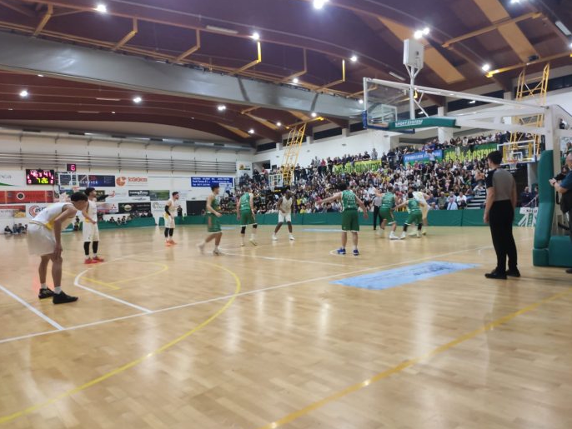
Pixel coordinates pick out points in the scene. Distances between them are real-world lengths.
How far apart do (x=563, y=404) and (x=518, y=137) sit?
21.8 meters

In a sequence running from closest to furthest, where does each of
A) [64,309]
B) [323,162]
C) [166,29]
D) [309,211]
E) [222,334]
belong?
[222,334]
[64,309]
[166,29]
[309,211]
[323,162]

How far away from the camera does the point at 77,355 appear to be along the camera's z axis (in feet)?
12.0

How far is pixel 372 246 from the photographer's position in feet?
36.7

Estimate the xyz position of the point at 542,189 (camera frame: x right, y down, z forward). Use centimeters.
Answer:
(453, -44, 714)

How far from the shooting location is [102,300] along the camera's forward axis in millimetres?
5921

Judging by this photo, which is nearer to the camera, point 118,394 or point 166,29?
point 118,394

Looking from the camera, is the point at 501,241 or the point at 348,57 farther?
the point at 348,57

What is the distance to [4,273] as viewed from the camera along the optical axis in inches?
364

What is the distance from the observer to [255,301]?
17.9 ft

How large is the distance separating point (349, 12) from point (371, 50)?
6.84 ft

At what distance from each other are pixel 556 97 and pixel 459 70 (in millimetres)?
5262

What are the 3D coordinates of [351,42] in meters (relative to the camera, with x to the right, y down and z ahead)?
(2.84, -7.48, 17.54)

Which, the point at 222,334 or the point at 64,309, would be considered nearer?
the point at 222,334

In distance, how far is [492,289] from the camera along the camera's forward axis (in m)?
5.48

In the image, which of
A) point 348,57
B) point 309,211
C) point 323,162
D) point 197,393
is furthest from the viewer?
point 323,162

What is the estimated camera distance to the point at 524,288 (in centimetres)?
542

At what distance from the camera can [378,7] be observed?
1403 cm

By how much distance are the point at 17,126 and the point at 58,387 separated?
33.5m

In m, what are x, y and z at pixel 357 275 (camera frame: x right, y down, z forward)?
(1.23, 1.05, 6.96)

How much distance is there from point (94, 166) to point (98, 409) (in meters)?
34.7

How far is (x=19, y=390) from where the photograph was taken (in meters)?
2.96

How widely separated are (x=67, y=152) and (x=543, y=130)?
110ft
